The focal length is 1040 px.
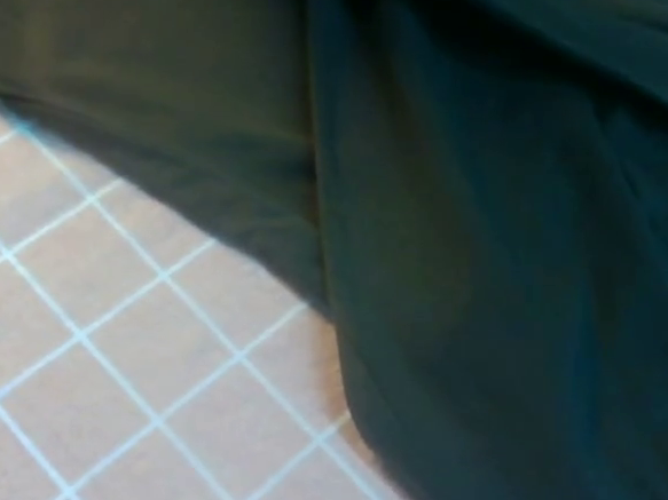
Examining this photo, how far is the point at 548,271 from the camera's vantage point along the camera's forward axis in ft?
1.460

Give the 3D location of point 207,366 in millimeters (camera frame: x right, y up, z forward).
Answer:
(-50, -47, 430)

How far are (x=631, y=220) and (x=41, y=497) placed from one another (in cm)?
26.6

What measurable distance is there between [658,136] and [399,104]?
0.416ft

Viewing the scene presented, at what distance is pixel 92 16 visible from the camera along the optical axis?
19.87 inches

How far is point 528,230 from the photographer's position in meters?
0.454

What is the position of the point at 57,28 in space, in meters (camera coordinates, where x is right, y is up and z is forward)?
(-0.125, 0.102, 0.500)

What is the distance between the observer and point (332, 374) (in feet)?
1.408

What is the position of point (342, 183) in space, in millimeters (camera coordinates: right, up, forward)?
(3, 29, 458)

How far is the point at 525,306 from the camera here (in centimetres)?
43.5

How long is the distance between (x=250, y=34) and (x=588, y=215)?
0.181m

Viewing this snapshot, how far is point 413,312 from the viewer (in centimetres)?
43.0

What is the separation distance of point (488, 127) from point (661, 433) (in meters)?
0.161

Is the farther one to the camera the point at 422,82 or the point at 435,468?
the point at 422,82

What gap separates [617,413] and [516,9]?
0.659 ft

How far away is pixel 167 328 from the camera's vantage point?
1.436ft

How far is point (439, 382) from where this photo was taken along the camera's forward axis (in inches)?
16.43

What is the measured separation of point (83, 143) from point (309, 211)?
10.4 cm

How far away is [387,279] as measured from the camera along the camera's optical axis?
437mm
